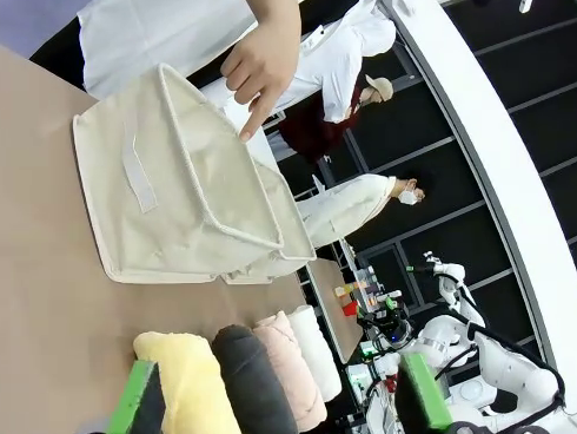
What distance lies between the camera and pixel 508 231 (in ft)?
13.29

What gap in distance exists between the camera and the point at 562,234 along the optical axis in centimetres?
379.0

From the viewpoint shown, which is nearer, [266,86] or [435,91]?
[266,86]

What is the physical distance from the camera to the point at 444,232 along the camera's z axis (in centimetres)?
436.5

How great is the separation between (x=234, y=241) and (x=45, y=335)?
242 millimetres

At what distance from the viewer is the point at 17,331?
0.28 meters

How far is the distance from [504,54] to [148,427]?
504.9 centimetres

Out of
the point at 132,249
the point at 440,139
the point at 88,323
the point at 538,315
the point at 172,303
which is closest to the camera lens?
the point at 88,323

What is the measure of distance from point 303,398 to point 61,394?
47.9 centimetres

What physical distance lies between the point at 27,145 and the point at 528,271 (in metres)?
4.49

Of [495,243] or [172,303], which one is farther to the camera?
[495,243]

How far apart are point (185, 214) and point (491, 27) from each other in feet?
16.30

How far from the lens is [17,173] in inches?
13.66

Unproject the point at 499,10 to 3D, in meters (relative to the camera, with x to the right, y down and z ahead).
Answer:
(2.454, -2.435, 4.158)

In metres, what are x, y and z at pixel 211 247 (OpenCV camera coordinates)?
(-0.086, 0.033, 0.470)

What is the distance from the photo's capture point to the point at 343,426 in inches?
85.06

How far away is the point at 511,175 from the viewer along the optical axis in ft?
13.21

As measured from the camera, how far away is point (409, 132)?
4.49m

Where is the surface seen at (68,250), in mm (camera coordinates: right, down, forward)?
(-215, 30, 380)

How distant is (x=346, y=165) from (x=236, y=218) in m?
3.96

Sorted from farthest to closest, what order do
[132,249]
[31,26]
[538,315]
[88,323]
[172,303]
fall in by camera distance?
[538,315] → [31,26] → [172,303] → [132,249] → [88,323]

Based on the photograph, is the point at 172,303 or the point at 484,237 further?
the point at 484,237

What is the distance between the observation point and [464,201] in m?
4.33
